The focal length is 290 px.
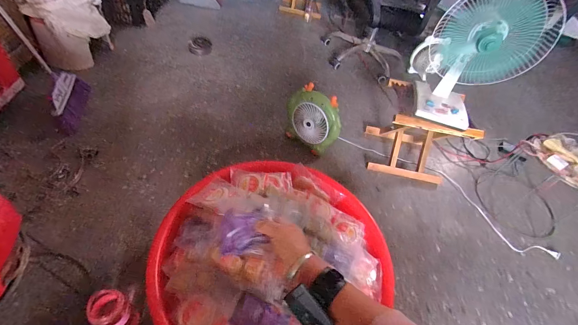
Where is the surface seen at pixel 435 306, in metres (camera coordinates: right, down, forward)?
(0.459, 0.448, 0.897)

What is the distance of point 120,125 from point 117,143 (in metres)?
0.098

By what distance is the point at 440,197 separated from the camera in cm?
116.5

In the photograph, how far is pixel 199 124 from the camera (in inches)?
49.33

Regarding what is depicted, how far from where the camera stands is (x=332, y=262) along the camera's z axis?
725 mm

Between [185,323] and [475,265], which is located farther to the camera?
[475,265]

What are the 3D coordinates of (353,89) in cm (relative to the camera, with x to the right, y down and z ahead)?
(37.9, -42.6, 168.9)

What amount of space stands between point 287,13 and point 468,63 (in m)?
1.620

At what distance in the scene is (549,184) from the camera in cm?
116.7

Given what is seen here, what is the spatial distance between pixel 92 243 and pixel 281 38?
161.3 centimetres

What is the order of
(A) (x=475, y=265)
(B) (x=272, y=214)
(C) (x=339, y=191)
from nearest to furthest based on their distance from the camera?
1. (B) (x=272, y=214)
2. (C) (x=339, y=191)
3. (A) (x=475, y=265)

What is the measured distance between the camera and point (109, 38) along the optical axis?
59.60 inches

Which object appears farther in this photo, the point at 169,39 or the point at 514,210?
the point at 169,39

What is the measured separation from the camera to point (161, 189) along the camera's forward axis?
3.364 feet

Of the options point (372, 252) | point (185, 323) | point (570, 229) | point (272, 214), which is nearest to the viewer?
point (272, 214)

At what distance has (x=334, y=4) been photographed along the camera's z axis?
7.156ft

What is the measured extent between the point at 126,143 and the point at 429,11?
1719mm

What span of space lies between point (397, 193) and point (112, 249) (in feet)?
3.340

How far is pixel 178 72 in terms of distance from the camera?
4.892ft

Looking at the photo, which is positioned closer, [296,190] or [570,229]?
[296,190]

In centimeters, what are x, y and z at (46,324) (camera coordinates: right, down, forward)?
(-61.2, 40.8, 72.4)

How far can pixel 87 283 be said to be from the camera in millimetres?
786

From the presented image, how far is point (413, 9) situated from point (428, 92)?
2.905ft
